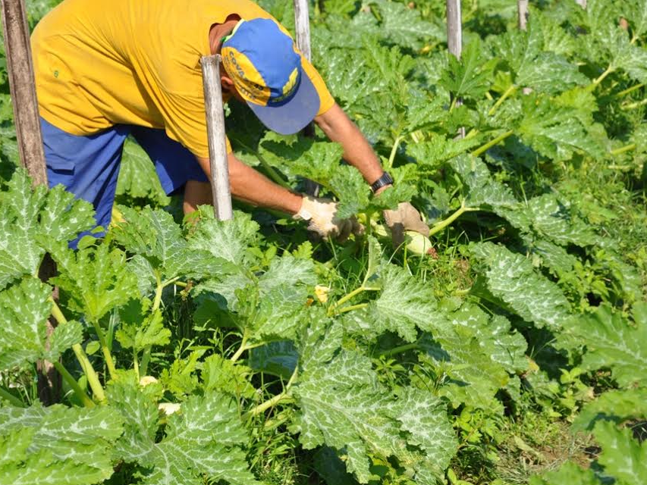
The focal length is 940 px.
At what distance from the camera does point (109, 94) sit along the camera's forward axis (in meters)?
4.52

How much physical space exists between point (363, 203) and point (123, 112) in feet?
4.15

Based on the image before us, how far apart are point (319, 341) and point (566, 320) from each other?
1.45 metres

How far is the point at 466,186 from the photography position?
16.2 feet

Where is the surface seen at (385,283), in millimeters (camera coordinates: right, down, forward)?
(260, 173, 3954)

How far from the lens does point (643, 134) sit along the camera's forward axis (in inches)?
237

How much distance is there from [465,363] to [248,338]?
114 cm

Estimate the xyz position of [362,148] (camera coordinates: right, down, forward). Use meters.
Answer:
(0.19, -0.47, 4.67)

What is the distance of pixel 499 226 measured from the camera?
536 cm

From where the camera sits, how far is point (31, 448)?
272cm

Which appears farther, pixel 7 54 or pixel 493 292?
pixel 493 292

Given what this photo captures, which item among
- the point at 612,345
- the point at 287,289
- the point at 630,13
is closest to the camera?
the point at 612,345

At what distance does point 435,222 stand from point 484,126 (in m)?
0.59

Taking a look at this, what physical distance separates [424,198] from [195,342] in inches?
62.8

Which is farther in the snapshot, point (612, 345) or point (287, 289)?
point (287, 289)

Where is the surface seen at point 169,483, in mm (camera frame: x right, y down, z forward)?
(-471, 737, 2883)

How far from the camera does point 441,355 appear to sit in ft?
13.7

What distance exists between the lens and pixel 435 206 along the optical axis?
4.91 meters

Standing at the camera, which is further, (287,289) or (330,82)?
(330,82)

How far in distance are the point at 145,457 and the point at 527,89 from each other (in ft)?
14.9

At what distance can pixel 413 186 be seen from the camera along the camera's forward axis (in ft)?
13.9

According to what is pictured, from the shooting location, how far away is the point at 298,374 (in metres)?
3.49

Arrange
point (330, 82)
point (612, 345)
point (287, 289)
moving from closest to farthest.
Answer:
point (612, 345) → point (287, 289) → point (330, 82)
